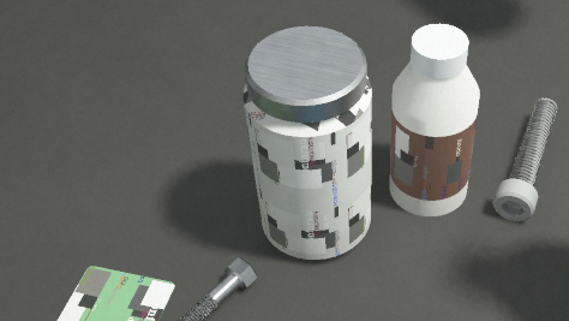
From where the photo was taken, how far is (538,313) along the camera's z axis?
1.444 feet

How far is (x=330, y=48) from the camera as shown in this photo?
413 millimetres

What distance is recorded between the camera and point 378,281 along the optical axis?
463 millimetres

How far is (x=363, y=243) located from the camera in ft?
1.586

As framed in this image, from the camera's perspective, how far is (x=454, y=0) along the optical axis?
0.642 meters

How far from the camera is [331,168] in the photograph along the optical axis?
41.8cm
